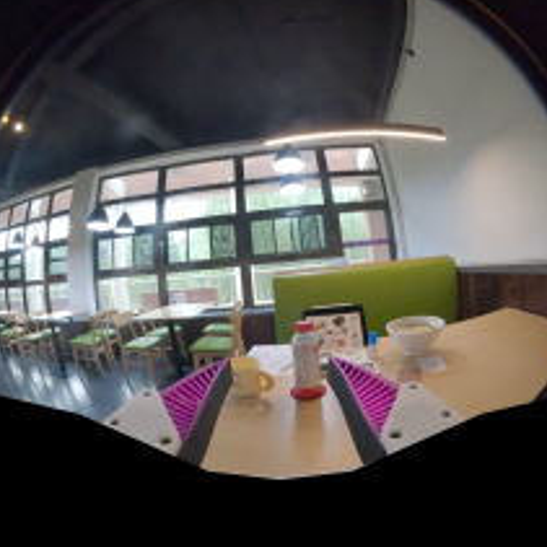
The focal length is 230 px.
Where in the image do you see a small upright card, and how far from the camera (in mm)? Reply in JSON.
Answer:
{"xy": [335, 325], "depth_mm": 817}

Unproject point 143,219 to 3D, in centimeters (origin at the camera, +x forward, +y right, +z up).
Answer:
(332.2, -221.4, 92.2)

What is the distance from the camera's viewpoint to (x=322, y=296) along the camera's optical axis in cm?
139.0

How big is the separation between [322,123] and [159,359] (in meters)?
4.238

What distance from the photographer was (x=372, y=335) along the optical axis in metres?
0.654

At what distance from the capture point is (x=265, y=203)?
340.4 cm

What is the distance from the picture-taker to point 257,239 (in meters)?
3.405

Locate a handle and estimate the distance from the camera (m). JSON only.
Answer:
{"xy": [268, 382], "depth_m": 0.479}

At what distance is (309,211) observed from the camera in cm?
333.8

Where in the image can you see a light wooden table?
(483, 361)

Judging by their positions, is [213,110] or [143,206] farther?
[143,206]

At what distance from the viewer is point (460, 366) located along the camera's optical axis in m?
0.393

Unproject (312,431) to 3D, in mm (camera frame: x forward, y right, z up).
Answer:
(330, 67, -286)

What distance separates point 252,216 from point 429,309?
9.135 ft

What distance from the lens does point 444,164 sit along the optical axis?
1434 mm

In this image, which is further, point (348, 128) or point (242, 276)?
point (242, 276)

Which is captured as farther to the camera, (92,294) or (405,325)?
(92,294)

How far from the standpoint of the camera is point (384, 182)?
314.0cm

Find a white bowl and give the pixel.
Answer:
[416,333]

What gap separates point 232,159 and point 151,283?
8.048 feet

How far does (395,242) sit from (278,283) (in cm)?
264.1
